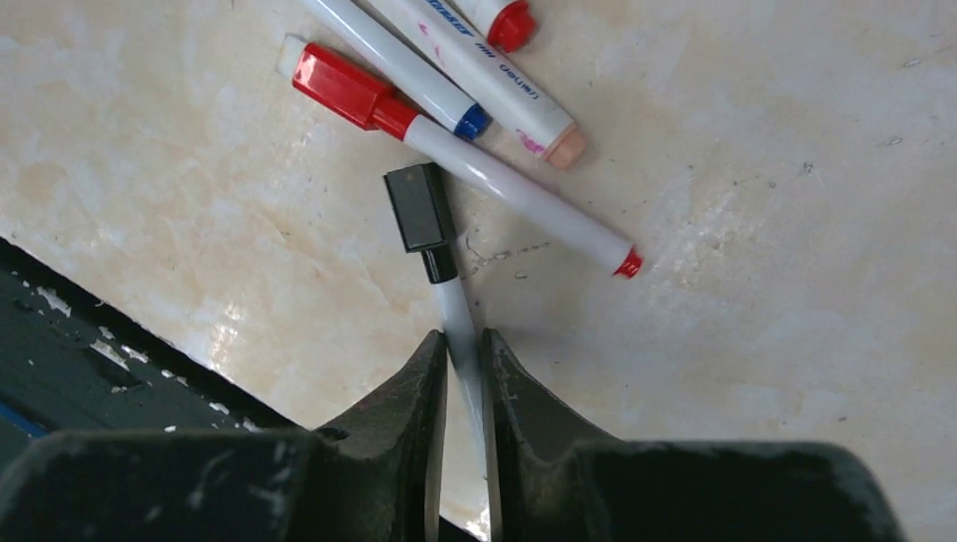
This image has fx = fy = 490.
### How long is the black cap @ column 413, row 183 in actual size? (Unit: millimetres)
33

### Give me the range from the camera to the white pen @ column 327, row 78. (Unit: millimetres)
129

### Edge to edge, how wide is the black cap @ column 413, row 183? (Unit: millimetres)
15

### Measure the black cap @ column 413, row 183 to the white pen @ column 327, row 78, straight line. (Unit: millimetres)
36

